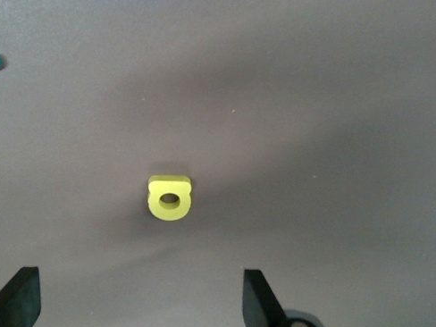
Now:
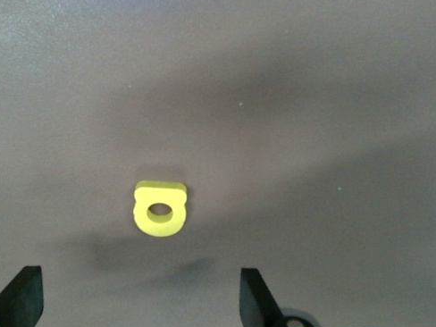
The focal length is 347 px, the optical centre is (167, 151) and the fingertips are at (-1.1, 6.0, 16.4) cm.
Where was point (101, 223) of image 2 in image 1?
[120, 211]
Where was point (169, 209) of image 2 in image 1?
[177, 198]
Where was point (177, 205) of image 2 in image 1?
[183, 195]
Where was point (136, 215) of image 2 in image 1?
[150, 204]
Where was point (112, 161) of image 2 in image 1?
[128, 160]
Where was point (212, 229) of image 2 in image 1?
[213, 212]
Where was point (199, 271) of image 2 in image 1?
[203, 246]
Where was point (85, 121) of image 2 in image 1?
[106, 127]
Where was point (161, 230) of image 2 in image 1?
[170, 215]
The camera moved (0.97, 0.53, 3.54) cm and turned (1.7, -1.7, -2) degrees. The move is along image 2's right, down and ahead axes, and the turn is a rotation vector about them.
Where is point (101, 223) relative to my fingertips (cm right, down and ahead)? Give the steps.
Same point in image 1: (120, 211)
Lens distortion: small
Corrected for the turn = (120, 211) rotated by (-1.7, 1.7, 2) degrees = (128, 220)
Parallax in x = 128 - 101 = 27 px
Pixels from centre = 128 - 167 = -39 px
Depth = (focal length * move right - pixels from centre * move ahead) / parallax = (347 * 0.97 - (-39) * 3.54) / 27 = (336.59 - (-138.06)) / 27 = 474.65 / 27 = 17.6 cm
Right of the camera = (x - centre x) * depth / focal length = (101 - 167) * 17.6 / 347 = -3.3 cm
Down from the camera = (y - centre y) * depth / focal length = (223 - 151) * 17.6 / 347 = 3.7 cm
Offset = (right, down, depth) - fingertips = (-3.3, 3.7, 17.6) - (-1.1, 6.0, 16.4) = (-2.2, -2.3, 1.2) cm
If I closed now, would that point be between the fingertips? no
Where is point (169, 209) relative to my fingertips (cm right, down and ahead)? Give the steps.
Same point in image 1: (177, 198)
Lens distortion: small
Corrected for the turn = (177, 198) rotated by (-1.7, 1.7, 2) degrees = (186, 209)
Parallax in x = 186 - 169 = 17 px
Pixels from centre = 186 - 167 = 19 px
Depth = (focal length * move right - pixels from centre * move ahead) / parallax = (347 * 0.97 - 19 * 3.54) / 17 = (336.59 - 67.26) / 17 = 269.33 / 17 = 15.8 cm
Right of the camera = (x - centre x) * depth / focal length = (169 - 167) * 15.8 / 347 = 0.1 cm
Down from the camera = (y - centre y) * depth / focal length = (209 - 151) * 15.8 / 347 = 2.6 cm
Offset = (right, down, depth) - fingertips = (0.1, 2.6, 15.8) - (-1.1, 6.0, 16.4) = (1.2, -3.4, -0.6) cm
If I closed now, would that point be between the fingertips? no
